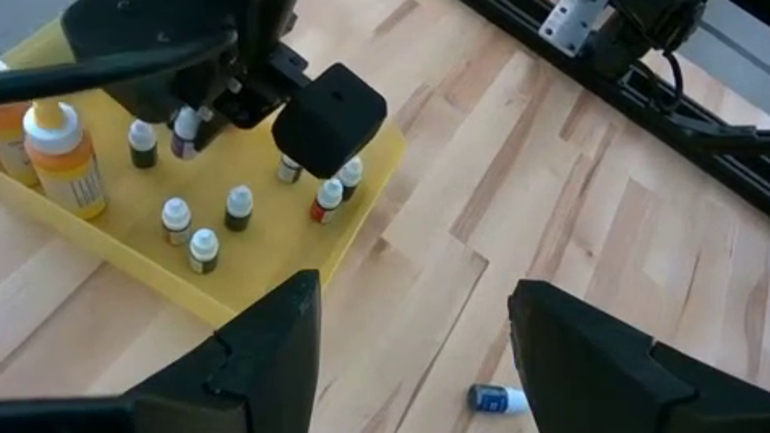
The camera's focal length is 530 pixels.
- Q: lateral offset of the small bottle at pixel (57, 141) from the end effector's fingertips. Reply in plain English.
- Looks like 18.4 cm to the left.
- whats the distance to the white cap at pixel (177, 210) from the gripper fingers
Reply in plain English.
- Around 27.0 cm, I'd say.
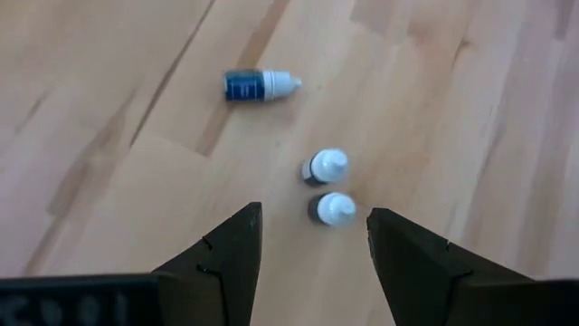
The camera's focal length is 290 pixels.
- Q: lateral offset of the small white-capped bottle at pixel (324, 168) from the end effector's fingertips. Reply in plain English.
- Looks like 0.7 cm to the right.
